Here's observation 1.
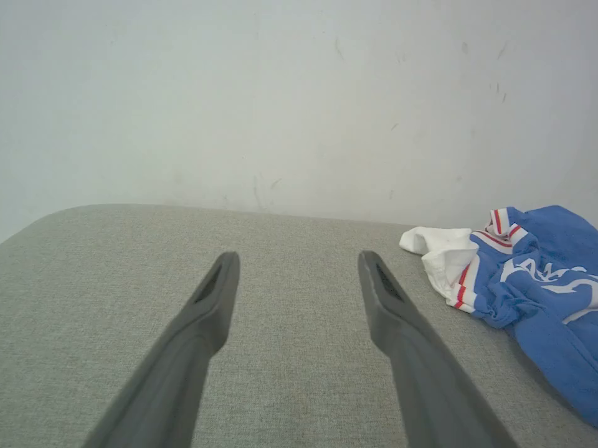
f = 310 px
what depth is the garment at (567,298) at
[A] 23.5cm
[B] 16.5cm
[A] 23.5cm
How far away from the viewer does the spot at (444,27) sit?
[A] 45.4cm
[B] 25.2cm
[A] 45.4cm
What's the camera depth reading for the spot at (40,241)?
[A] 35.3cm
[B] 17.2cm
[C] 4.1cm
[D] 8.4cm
[A] 35.3cm
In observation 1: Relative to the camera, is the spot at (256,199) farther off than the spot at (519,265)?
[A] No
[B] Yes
[B] Yes
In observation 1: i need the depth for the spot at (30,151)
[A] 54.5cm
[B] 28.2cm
[A] 54.5cm
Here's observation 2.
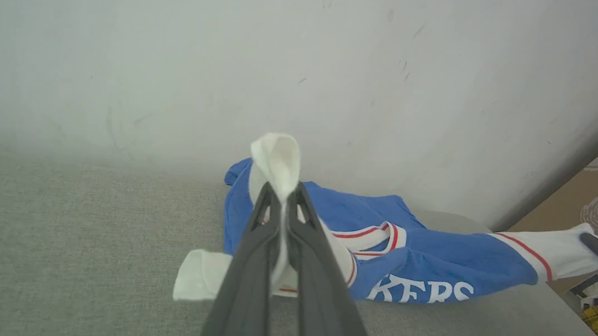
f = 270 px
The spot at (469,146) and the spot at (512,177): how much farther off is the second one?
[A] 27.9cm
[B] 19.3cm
[B] 19.3cm
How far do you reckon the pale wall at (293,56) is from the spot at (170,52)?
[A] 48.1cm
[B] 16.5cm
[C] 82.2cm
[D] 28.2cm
[B] 16.5cm
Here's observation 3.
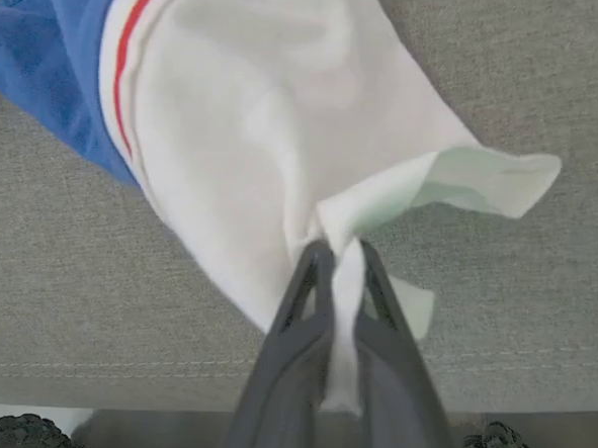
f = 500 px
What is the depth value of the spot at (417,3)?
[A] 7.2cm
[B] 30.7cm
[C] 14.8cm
[C] 14.8cm
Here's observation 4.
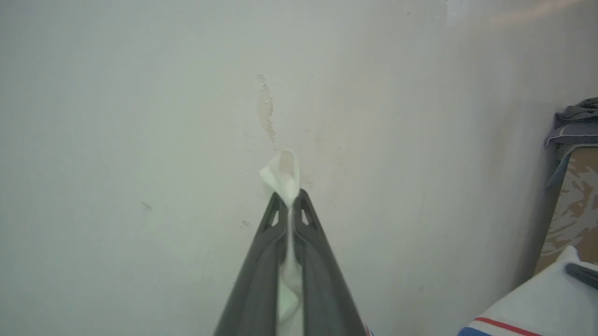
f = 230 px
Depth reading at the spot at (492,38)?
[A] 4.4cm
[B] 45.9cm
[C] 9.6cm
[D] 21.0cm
[B] 45.9cm
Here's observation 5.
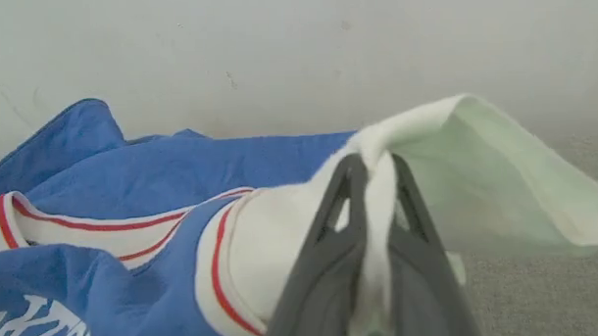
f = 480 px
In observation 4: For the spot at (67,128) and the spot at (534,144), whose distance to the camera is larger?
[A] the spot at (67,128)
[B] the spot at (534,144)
[B] the spot at (534,144)
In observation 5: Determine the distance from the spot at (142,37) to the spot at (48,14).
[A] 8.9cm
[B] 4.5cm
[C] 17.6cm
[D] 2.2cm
[A] 8.9cm
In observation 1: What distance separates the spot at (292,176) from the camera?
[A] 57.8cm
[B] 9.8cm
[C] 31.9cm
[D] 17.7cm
[A] 57.8cm
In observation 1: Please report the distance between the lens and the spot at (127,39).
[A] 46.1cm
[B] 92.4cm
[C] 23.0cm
[A] 46.1cm
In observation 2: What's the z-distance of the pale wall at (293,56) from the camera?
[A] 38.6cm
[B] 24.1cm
[A] 38.6cm
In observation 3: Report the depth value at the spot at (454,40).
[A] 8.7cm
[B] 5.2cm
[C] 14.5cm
[C] 14.5cm
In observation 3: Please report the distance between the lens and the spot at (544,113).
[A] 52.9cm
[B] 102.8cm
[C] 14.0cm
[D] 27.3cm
[C] 14.0cm
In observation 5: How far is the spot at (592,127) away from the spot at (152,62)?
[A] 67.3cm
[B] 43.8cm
[B] 43.8cm
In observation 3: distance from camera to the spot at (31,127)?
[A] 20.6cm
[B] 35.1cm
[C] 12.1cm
[A] 20.6cm
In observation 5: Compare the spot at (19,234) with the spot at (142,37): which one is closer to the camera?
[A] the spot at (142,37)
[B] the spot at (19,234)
[B] the spot at (19,234)
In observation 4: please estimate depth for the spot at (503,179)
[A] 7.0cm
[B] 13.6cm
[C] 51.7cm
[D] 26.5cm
[C] 51.7cm
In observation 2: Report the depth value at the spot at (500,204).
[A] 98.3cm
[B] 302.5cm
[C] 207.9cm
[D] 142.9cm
[A] 98.3cm
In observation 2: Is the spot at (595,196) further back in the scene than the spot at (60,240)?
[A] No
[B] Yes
[B] Yes
